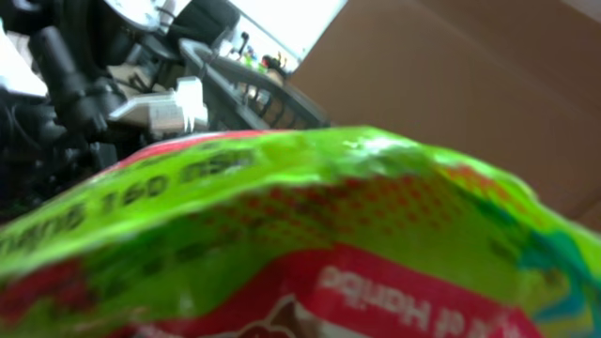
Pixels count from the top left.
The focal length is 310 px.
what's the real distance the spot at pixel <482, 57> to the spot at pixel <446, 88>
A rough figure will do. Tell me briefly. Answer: Best guess: 9cm.
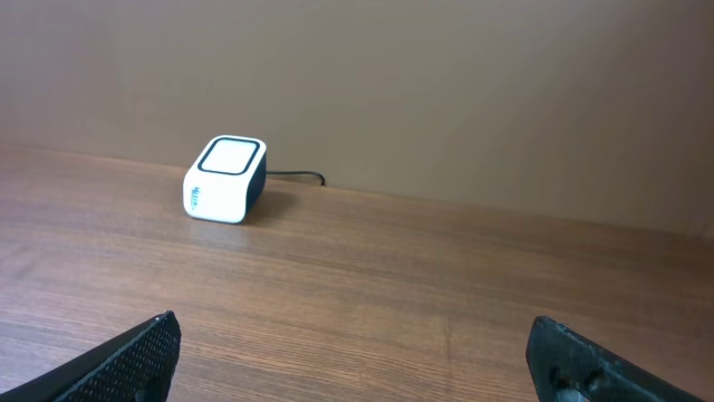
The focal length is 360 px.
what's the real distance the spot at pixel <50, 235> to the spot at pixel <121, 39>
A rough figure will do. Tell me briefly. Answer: Best guess: 33cm.
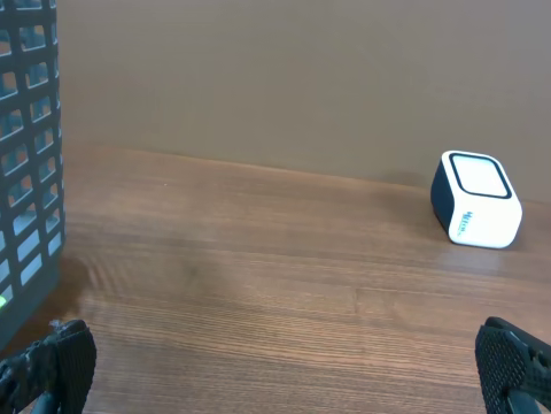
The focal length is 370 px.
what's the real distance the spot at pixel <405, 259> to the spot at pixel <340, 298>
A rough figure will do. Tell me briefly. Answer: Best guess: 12cm.
